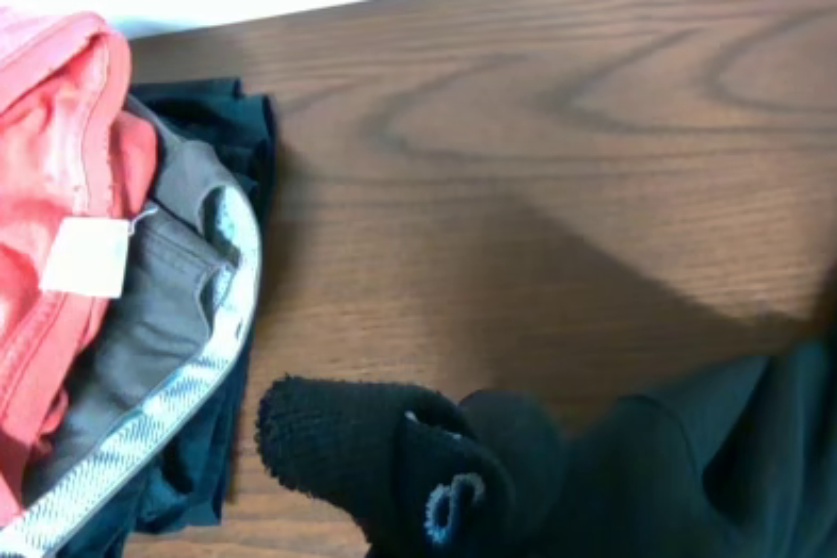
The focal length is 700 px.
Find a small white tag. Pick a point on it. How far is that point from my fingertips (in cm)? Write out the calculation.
Where the fingertips would meet: pixel (445, 541), depth ≈ 9.5 cm
Small white tag: pixel (86, 265), depth ≈ 28.3 cm
Ahead = object depth - fingertip depth = 28.3 - 9.5 = 18.8 cm
Right of the fingertips ≈ -15.0 cm
Down from the fingertips ≈ -4.7 cm
Total distance = √(ahead² + right² + down²) = √(18.8² + (-15.0)² + (-4.7)²) = 24.5 cm
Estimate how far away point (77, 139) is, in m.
0.292
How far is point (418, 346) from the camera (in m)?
0.374
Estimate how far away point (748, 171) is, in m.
0.390
